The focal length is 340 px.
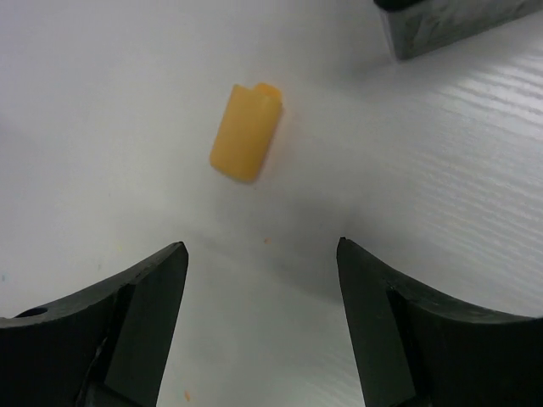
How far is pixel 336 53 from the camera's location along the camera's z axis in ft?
0.472

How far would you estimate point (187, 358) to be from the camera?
0.198 m

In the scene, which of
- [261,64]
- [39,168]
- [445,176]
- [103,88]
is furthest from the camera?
[39,168]

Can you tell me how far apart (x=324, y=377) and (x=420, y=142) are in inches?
4.79

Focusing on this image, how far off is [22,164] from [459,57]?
0.264 m

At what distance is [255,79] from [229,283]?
0.344ft

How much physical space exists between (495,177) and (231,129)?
0.357ft

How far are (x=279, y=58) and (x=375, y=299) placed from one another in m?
0.113

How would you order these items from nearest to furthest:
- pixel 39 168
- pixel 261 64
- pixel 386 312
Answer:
pixel 386 312 → pixel 261 64 → pixel 39 168

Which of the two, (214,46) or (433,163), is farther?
(214,46)

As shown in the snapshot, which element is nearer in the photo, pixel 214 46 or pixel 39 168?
pixel 214 46

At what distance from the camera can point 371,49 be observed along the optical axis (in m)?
0.139

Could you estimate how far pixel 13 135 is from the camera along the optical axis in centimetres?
22.5

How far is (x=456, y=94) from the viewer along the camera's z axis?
130mm

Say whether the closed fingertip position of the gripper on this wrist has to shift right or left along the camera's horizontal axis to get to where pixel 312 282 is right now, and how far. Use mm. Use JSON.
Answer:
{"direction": "right", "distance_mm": 24}

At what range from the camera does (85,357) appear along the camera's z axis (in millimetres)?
70

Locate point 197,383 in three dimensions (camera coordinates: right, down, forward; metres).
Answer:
(-0.045, 0.106, 0.198)

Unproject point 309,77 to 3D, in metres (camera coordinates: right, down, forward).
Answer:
(0.016, -0.057, 0.149)

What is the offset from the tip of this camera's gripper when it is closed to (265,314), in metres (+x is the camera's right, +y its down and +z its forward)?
(0.001, 0.037, 0.025)

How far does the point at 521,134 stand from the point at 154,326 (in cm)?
14.9

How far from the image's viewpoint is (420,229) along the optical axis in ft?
0.465

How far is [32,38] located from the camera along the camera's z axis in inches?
8.12

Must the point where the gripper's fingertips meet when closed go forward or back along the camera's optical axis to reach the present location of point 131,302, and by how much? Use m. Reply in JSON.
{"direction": "back", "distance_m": 0.057}

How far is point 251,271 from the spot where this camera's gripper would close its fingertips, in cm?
2.9

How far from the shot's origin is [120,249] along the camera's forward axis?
0.205 m

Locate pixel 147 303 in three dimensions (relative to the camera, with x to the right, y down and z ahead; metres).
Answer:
(-0.039, 0.030, 0.103)

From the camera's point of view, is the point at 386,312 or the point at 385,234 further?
the point at 385,234
